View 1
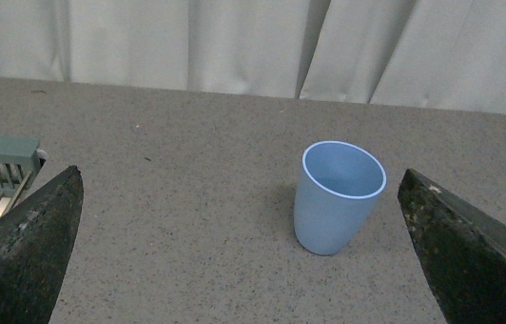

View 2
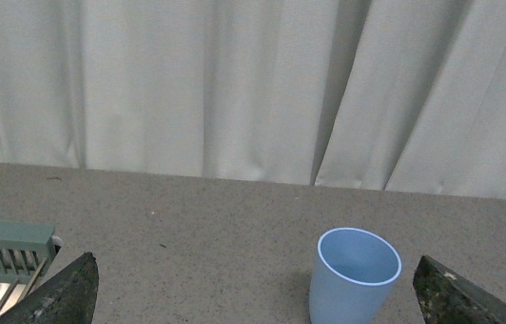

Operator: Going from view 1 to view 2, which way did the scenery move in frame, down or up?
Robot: Down
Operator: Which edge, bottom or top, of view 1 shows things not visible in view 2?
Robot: Bottom
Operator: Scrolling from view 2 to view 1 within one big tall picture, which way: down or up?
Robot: Down
